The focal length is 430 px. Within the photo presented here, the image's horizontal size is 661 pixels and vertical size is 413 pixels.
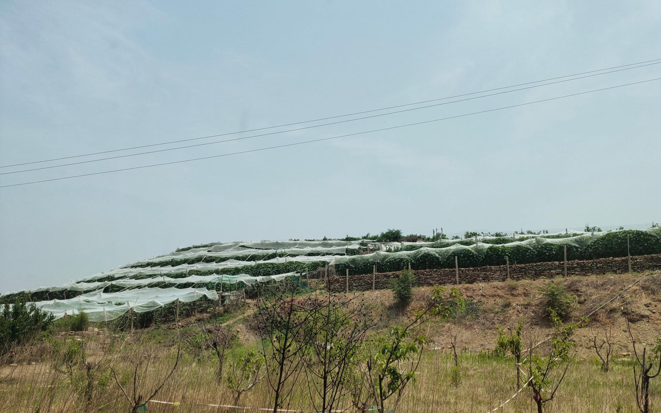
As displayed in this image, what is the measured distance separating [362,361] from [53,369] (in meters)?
3.89

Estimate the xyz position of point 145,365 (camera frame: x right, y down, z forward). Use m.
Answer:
(-2.45, 2.11, 5.66)

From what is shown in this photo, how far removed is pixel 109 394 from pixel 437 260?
2109 centimetres

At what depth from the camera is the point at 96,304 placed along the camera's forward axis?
2045 cm

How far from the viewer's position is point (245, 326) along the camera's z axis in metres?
17.1

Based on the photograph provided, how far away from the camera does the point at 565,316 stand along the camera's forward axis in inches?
568

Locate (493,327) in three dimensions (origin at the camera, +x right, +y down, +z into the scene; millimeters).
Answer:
(5803, 4322, 15211)

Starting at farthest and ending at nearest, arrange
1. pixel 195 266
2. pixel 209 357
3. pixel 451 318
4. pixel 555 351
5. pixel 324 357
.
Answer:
1. pixel 195 266
2. pixel 451 318
3. pixel 209 357
4. pixel 555 351
5. pixel 324 357

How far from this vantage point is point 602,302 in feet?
45.8

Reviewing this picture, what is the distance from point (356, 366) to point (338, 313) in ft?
2.93

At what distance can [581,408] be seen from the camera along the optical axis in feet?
20.0

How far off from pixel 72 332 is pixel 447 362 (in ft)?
27.6

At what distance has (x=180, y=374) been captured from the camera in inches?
241

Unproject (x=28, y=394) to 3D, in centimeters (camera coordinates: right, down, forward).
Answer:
(-344, 214, 488)

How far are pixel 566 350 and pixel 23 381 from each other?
6.71 metres

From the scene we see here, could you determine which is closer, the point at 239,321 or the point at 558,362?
the point at 558,362

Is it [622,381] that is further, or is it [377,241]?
[377,241]

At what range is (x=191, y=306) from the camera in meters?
20.7

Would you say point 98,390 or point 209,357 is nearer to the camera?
point 98,390

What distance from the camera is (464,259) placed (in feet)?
78.2

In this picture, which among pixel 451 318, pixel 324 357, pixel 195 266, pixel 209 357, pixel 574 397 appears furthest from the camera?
pixel 195 266

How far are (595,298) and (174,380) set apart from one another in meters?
14.5

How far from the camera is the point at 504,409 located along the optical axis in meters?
6.39
